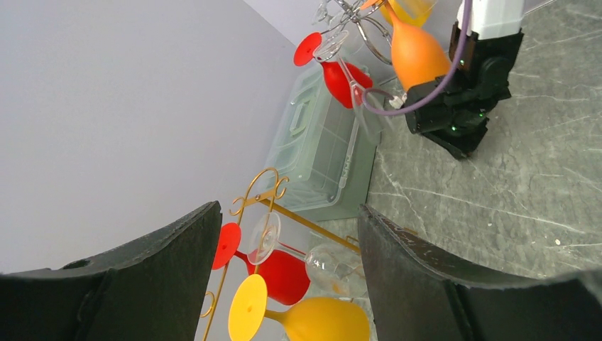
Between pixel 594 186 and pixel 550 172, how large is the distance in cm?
5.7

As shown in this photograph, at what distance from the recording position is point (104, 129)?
638 mm

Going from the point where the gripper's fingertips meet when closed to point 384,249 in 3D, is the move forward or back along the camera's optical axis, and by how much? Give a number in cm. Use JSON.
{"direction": "back", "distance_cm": 4.8}

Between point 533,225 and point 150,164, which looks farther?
point 150,164

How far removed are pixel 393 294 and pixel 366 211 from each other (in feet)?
0.147

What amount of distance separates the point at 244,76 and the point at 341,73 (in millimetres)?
318

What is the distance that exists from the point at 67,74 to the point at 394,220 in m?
0.747

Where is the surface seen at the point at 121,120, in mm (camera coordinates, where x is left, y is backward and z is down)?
(387, -660, -113)

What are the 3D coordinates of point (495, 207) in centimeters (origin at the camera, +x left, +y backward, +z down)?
(-33.5, -52.2, 6.0)

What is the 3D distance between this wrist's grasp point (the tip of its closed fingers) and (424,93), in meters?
0.361

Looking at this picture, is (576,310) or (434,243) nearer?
(576,310)

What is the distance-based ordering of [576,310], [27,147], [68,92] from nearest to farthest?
[576,310] < [27,147] < [68,92]

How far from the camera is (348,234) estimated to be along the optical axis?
0.759 metres

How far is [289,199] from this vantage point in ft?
2.474

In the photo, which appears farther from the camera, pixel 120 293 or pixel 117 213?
pixel 117 213

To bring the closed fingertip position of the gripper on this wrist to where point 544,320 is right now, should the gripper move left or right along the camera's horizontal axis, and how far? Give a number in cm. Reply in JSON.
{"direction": "right", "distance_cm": 3.8}

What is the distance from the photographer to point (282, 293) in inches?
20.05

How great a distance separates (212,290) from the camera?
66.3cm

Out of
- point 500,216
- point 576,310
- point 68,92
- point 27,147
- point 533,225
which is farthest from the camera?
point 68,92

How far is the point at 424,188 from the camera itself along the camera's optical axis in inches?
25.68

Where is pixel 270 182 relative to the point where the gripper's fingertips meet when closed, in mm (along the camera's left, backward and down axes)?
(66, -603, 8)

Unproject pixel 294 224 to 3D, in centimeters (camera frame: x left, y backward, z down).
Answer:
(1.5, -85.6, 14.6)

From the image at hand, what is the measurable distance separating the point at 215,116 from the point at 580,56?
75.5cm

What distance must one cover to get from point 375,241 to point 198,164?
0.682m

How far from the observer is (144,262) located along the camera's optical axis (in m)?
0.077

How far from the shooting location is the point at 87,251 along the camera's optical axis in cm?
58.7

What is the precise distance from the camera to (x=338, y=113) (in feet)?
2.463
